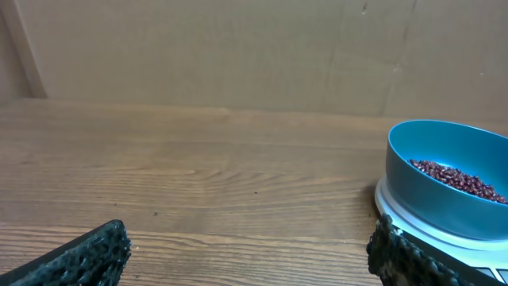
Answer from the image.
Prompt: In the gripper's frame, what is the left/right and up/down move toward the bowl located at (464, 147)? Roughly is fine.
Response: 28 centimeters to the right, then 8 centimeters down

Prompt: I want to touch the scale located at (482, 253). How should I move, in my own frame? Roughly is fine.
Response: 23 centimeters to the right, then 14 centimeters down, then 11 centimeters forward

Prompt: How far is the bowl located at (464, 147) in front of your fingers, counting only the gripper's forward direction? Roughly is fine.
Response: ~24 centimeters

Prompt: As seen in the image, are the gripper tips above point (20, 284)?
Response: yes

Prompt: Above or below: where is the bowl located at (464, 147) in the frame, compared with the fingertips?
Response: above

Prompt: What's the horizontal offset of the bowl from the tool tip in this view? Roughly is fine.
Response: 28 centimeters to the right

